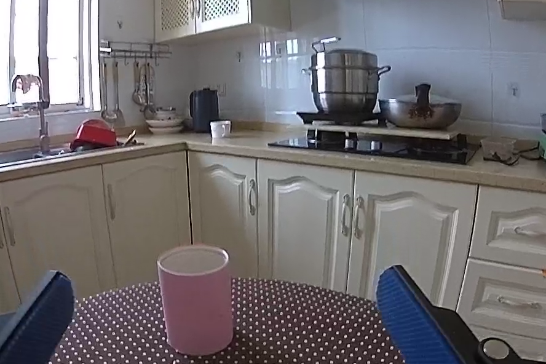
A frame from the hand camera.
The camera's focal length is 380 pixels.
(1) How wide is the pink cylindrical cup seen at (193, 299), so I know how far to open the claw? No need to be exact.
Solution: about 8 cm
